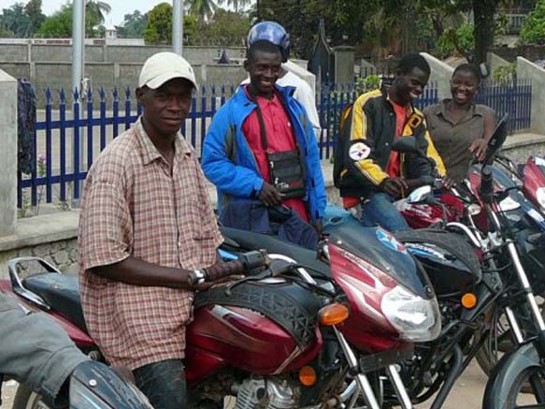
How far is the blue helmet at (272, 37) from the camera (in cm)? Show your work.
Edge pixels: (249, 29), (291, 47)
Actual span ≈ 21.7 cm
Span in the image = √((291 - 249)² + (47 - 29)²) = 46 px
Focal length ≈ 1070 px
Distance from the camera = focal length × actual span / span in the image = 1070 × 21.7 / 46 = 504.8 cm
